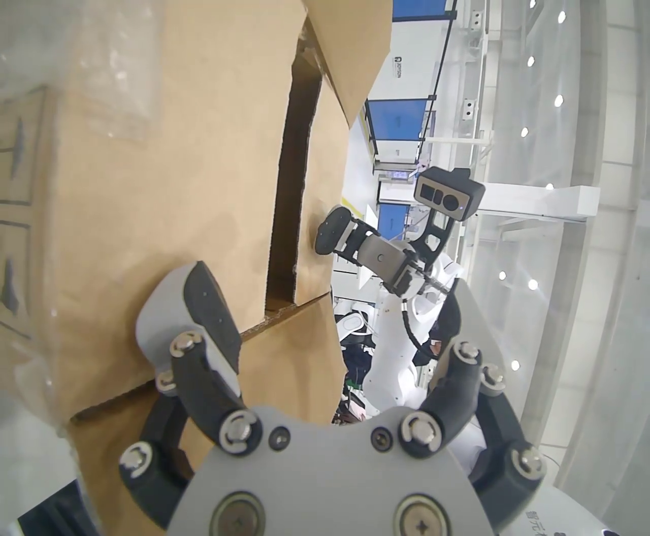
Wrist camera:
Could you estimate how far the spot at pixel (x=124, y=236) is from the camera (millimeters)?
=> 77
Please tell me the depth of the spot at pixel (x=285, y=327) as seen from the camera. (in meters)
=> 0.21
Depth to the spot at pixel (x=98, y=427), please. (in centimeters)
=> 7
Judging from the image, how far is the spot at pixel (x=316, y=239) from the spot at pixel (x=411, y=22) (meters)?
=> 3.21
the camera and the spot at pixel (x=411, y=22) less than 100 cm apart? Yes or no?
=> no
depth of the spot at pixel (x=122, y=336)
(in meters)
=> 0.08
